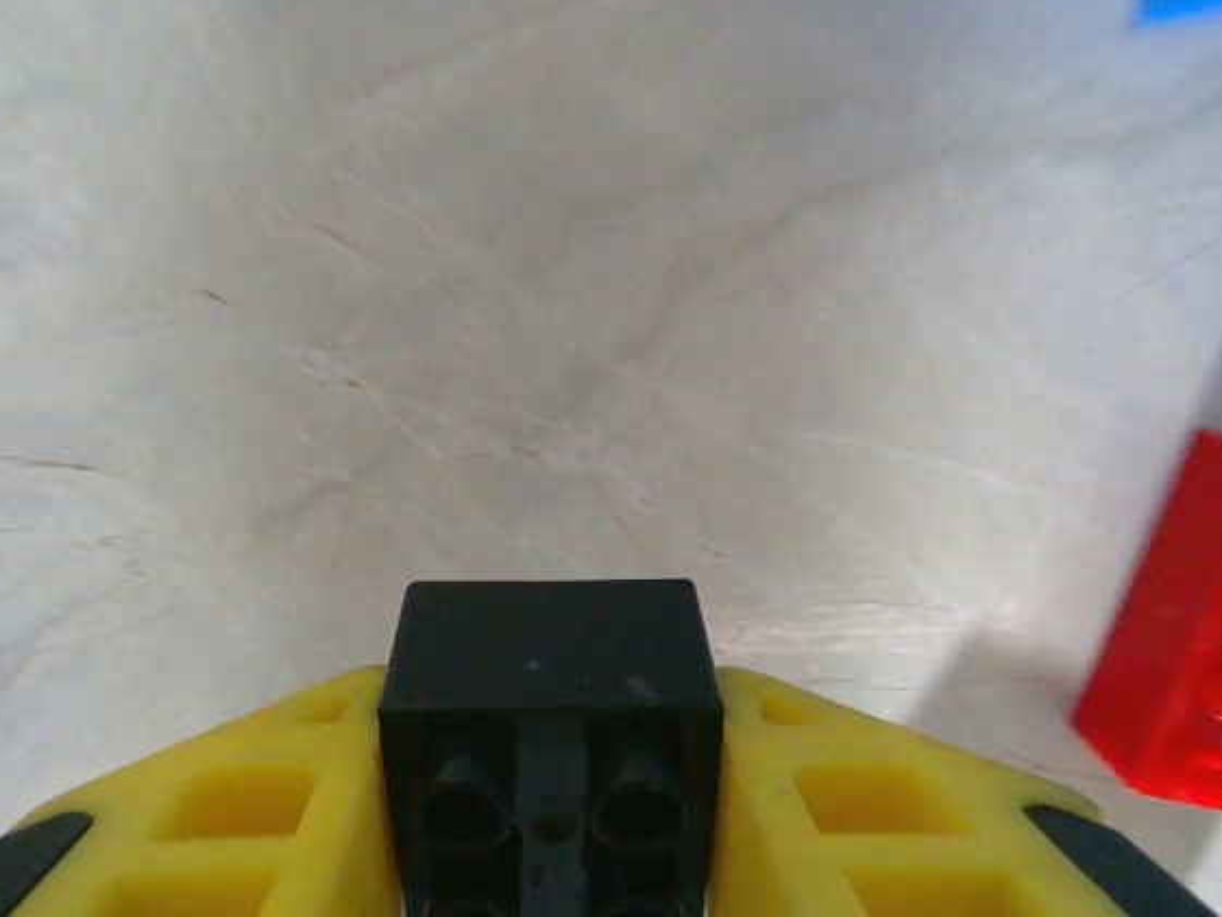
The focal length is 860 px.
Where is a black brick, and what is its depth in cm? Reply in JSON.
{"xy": [552, 689], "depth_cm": 7.5}
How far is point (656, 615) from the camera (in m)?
0.08
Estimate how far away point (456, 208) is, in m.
0.14
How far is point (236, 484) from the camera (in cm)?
15.3
